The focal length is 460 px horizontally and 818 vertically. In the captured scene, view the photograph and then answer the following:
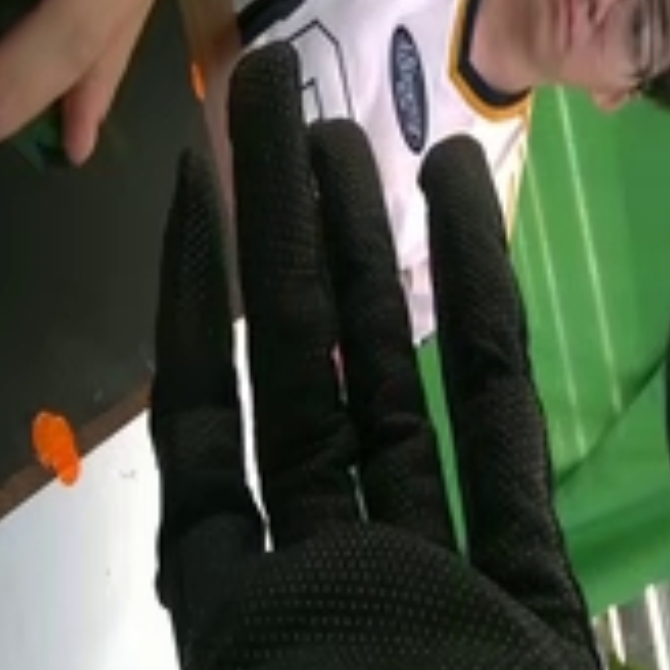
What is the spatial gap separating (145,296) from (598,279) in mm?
1310

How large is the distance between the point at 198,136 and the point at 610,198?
1.24 m

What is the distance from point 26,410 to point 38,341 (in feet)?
0.06

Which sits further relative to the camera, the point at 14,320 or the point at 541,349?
the point at 541,349

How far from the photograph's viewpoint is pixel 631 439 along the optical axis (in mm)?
1263

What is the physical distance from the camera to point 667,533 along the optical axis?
3.999ft

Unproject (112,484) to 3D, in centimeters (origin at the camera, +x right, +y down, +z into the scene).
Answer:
(-10.1, 3.8, 21.9)

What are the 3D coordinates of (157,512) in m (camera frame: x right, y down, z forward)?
(-0.090, 0.051, 0.242)

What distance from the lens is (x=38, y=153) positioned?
218 millimetres

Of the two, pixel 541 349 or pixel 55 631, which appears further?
pixel 541 349

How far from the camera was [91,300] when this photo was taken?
0.23 meters

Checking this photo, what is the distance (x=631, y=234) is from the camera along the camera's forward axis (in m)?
1.23

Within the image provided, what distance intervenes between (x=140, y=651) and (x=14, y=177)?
5.01 inches

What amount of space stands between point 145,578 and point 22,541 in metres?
0.06

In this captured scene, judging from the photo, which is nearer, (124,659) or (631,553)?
(124,659)

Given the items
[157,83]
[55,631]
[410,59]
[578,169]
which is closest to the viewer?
[55,631]

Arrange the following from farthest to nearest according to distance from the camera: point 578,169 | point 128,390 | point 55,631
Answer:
point 578,169 → point 128,390 → point 55,631

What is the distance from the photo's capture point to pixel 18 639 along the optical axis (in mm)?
169

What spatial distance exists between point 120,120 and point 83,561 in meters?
0.15

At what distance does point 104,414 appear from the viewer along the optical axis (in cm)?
22.3

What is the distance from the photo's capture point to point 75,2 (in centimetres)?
19.4

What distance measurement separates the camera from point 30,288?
20.1 centimetres

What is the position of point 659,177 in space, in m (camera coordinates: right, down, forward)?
(0.897, -0.245, 1.198)
